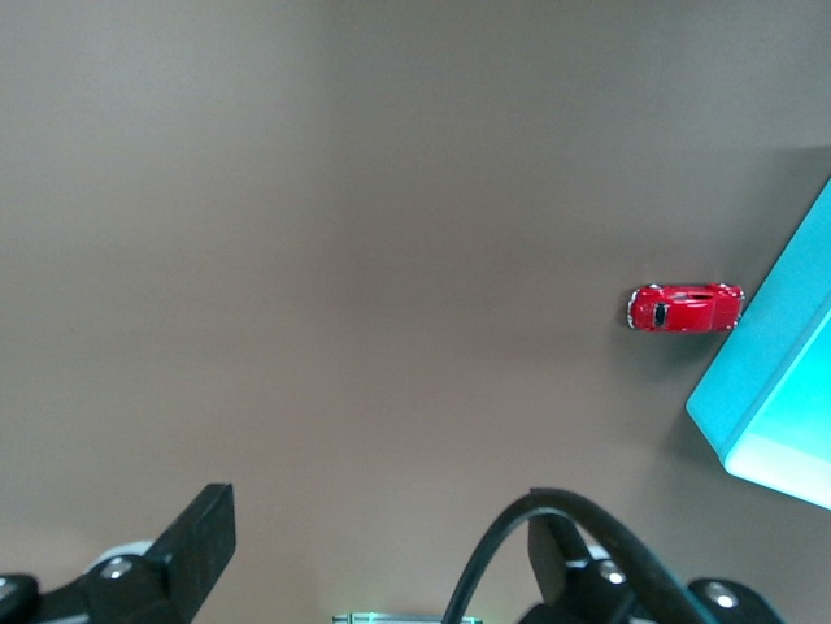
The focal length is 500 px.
[request] The distance from the gripper fingertips to the turquoise blue box at pixel (760, 403) is what?
A) 18 cm
B) 38 cm
[reply] B
[request] The distance from the gripper fingertips to the glossy red beetle toy is what?
A) 40 cm
B) 96 cm
C) 25 cm
D) 62 cm
[reply] A
